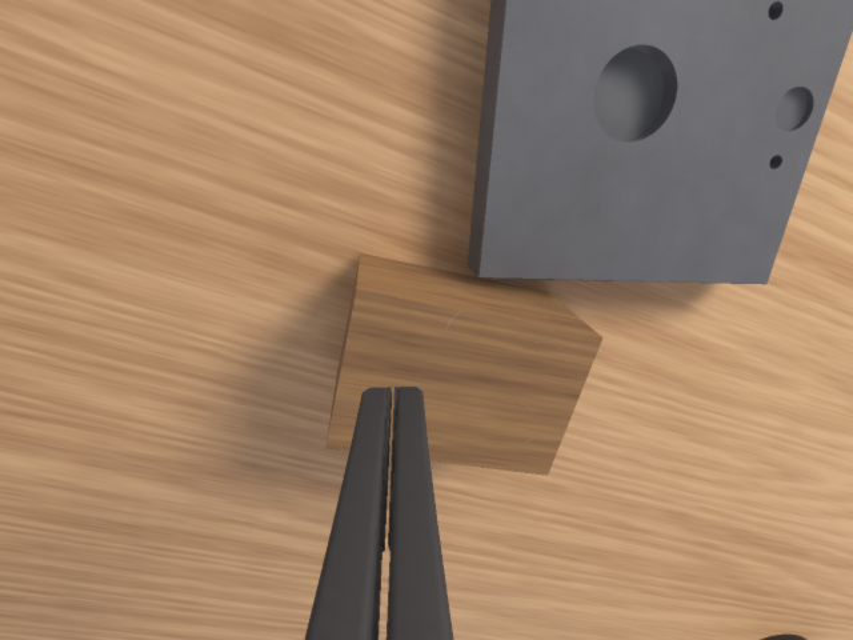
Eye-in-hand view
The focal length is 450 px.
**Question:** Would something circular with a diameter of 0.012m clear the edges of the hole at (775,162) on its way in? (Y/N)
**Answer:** N

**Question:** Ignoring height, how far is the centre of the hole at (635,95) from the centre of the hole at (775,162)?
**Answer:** 0.074m

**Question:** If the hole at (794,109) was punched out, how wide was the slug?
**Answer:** 0.017m

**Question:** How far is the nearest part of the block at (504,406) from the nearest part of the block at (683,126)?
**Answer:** 0.005m

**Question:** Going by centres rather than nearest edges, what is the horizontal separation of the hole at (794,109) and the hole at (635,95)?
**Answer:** 0.071m

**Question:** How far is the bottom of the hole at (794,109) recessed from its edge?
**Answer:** 0.003m

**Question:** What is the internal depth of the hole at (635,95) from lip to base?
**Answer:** 0.009m

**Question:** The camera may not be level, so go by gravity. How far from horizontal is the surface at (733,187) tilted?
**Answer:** 0°

